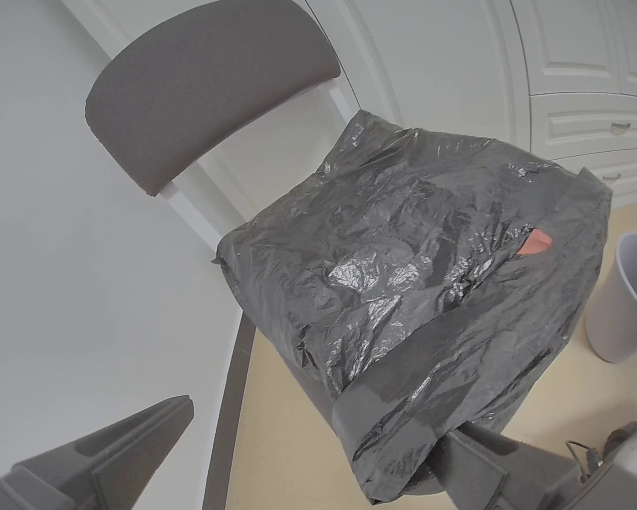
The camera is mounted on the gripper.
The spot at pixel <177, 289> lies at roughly 60.2 cm from the camera.
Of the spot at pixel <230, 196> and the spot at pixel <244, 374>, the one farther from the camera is the spot at pixel <244, 374>.
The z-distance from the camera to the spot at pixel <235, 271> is 29.1 cm.
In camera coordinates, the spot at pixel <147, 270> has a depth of 52.4 cm.
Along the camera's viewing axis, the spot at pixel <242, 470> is 48.1 cm out.
